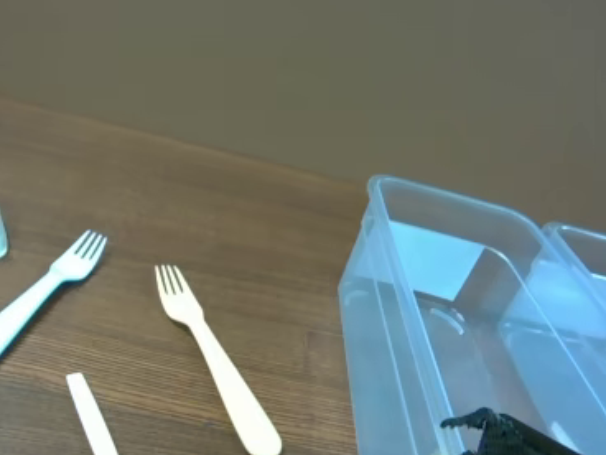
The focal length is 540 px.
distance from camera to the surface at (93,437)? 26.0 centimeters
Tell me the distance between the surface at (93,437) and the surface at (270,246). 24.8 centimeters
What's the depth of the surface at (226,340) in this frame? 35.7 centimeters
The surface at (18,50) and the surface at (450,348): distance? 52.2 centimeters
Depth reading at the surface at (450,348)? 43.2 centimeters
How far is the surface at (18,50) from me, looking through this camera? 54.8 centimeters
